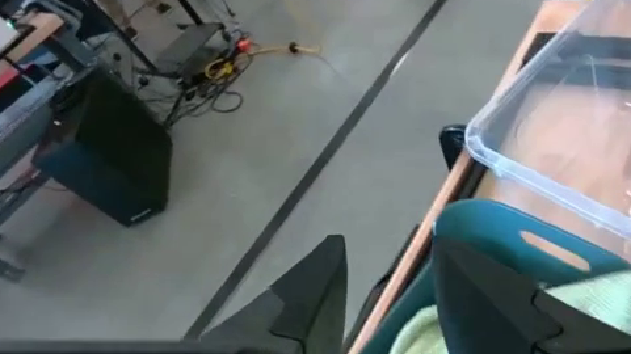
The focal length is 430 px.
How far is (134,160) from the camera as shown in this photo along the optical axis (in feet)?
7.290

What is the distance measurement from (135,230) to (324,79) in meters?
1.281

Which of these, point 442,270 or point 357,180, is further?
point 357,180

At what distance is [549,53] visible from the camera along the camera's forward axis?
1.307ft

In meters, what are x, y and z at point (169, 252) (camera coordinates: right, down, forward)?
(-0.682, 0.357, 2.069)

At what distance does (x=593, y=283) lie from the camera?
0.237 m

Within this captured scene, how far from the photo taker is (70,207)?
273.7cm

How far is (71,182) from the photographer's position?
6.652 ft

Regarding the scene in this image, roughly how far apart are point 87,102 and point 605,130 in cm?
215.2

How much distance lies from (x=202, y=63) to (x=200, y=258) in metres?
1.608

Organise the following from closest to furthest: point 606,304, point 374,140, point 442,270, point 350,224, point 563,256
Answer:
point 442,270 → point 606,304 → point 563,256 → point 350,224 → point 374,140

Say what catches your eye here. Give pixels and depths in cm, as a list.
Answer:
- teal basket (504, 230): 36.8 cm

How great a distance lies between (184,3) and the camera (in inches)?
122.20

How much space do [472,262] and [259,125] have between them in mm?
2323

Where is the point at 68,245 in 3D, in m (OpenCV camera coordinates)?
(-1.375, 0.386, 2.490)

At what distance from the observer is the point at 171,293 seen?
6.232 ft

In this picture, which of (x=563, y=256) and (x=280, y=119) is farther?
(x=280, y=119)

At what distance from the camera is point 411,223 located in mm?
1526
